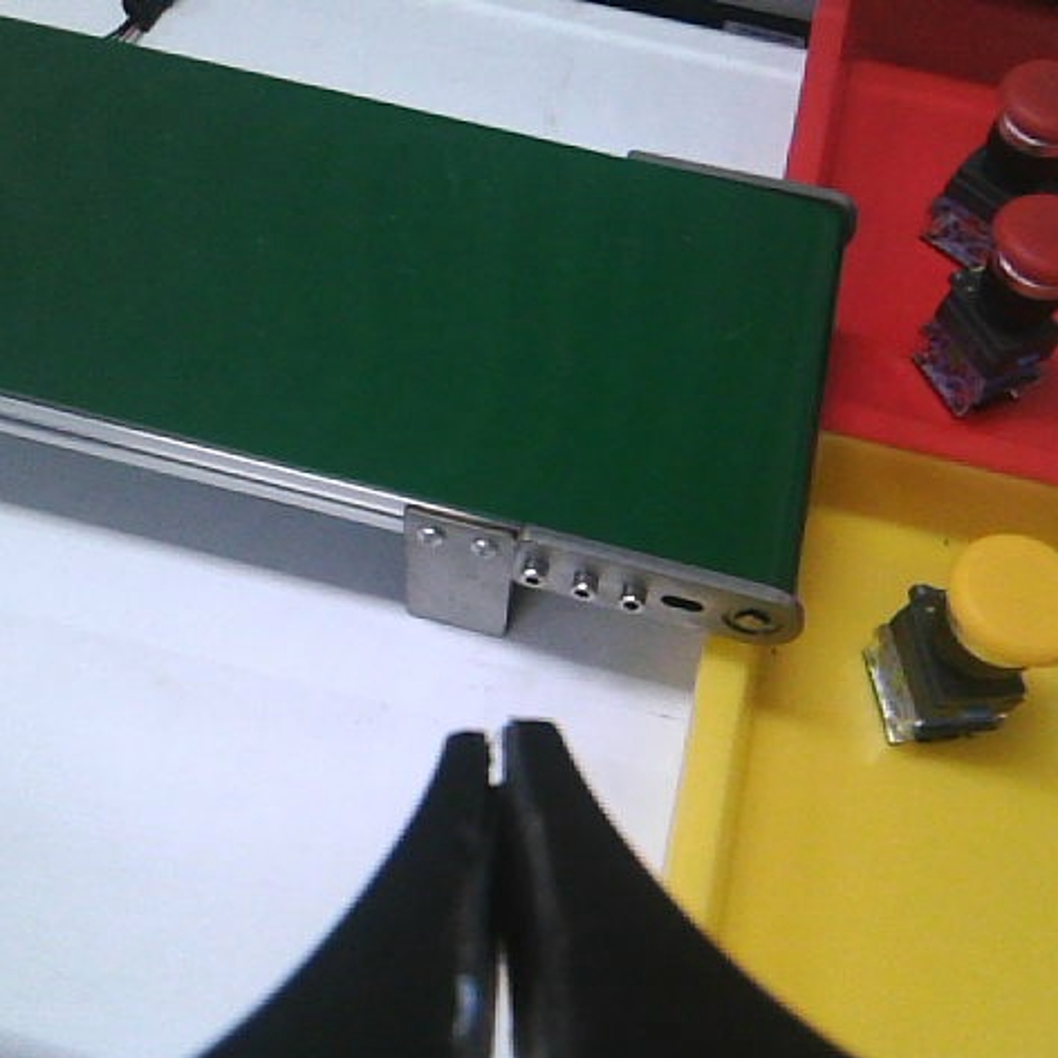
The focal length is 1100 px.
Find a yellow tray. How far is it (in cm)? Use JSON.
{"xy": [991, 902], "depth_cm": 32.2}
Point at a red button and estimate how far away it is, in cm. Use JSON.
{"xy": [1056, 106], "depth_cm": 38.4}
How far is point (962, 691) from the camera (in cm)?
31.3
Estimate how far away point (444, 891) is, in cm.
8.1
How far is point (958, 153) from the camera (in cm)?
47.8
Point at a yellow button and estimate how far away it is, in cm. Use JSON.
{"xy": [1023, 610], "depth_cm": 28.6}
